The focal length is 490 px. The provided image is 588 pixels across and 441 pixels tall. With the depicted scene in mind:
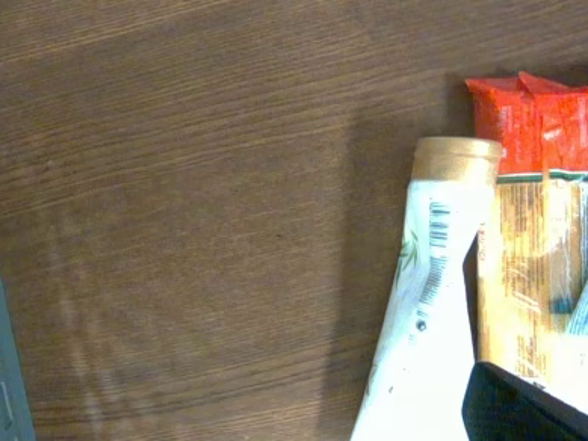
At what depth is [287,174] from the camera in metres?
0.342

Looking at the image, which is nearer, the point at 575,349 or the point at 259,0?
the point at 575,349

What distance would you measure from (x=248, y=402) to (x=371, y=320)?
0.334 ft

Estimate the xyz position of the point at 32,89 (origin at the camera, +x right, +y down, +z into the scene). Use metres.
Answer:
(-0.192, -0.097, 0.337)

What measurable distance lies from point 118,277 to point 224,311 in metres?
0.080

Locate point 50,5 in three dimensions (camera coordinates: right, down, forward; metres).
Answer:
(-0.179, -0.159, 0.338)

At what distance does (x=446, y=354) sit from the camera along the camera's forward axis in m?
0.310

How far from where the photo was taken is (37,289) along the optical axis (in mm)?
336

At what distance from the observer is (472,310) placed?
1.111 ft

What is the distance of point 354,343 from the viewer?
1.125 ft

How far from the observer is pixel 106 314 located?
0.338 meters

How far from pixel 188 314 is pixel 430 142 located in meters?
0.194

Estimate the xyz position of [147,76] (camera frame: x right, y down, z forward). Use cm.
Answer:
(-10.5, -10.3, 34.0)

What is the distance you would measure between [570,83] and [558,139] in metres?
0.063

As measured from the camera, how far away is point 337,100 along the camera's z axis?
0.344 metres

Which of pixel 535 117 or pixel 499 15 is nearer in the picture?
pixel 535 117

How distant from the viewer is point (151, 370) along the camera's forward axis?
338mm

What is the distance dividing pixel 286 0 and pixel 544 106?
0.583ft

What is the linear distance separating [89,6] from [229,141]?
143mm

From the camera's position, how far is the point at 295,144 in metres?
0.343
